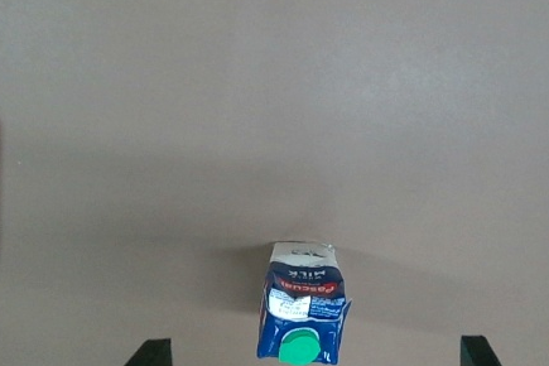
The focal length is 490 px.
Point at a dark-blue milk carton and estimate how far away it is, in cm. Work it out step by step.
Position in the image: (304, 304)
Edge pixels: (263, 298), (347, 310)
Size in the image = sqrt((347 - 263)^2 + (310 - 298)^2) = 85 px
True size: about 7.2 cm
Depth = focal length * true size / size in the image = 490 * 7.2 / 85 = 41.5 cm
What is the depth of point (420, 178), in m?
0.61
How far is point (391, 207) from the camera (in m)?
0.61
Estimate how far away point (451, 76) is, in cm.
59.7
